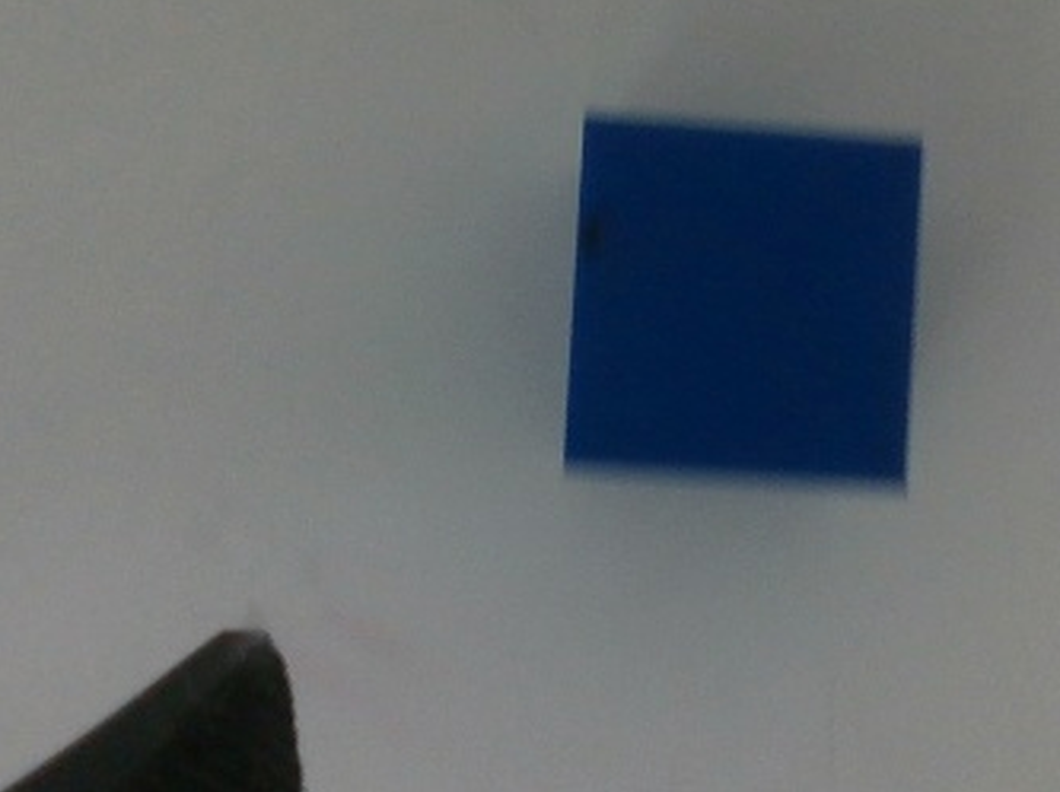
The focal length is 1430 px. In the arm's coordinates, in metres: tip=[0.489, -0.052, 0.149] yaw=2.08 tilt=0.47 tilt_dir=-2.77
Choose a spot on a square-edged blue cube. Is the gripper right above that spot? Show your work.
Square-edged blue cube: at (743, 294)
Spot straight below the gripper: (635, 633)
Offset right in the picture ≈ 0.012 m
Offset up in the picture ≈ 0.052 m
Picture right, in the arm's axes = (cos(yaw), sin(yaw)) = (cos(2.08), sin(2.08)) = (-0.487, 0.873)
Picture up, in the arm's axes = (-sin(yaw), cos(yaw)) = (-0.873, -0.487)
Move = offset right × picture right + offset up × picture up = 0.012 × (-0.487, 0.873) + 0.052 × (-0.873, -0.487) = (-0.051, -0.015) m
Goal = tip + move = (0.489, -0.052) + (-0.051, -0.015) = (0.438, -0.067) m
Length of the move = √((-0.051)² + (-0.015)²) = 0.053 m
Lined up (within 0.02 m)? 0.053 ≥ 0.02, so no
